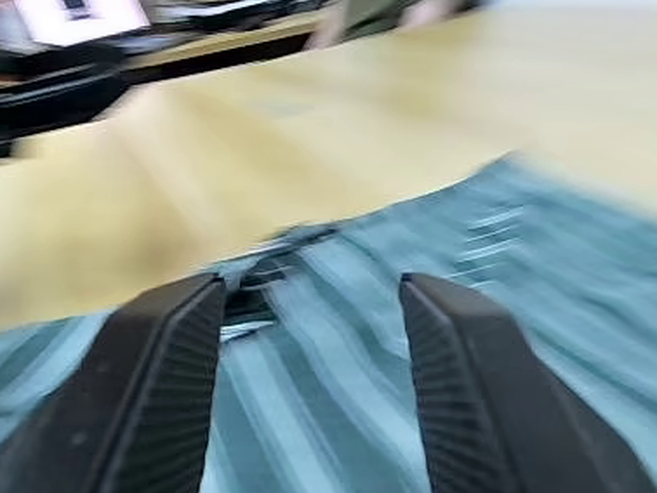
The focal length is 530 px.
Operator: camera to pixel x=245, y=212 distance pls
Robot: about 0.388 m
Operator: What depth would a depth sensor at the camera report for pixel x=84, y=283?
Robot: about 0.332 m
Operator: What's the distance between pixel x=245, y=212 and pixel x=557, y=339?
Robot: about 0.235 m
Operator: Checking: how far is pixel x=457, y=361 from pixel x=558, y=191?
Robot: about 0.297 m
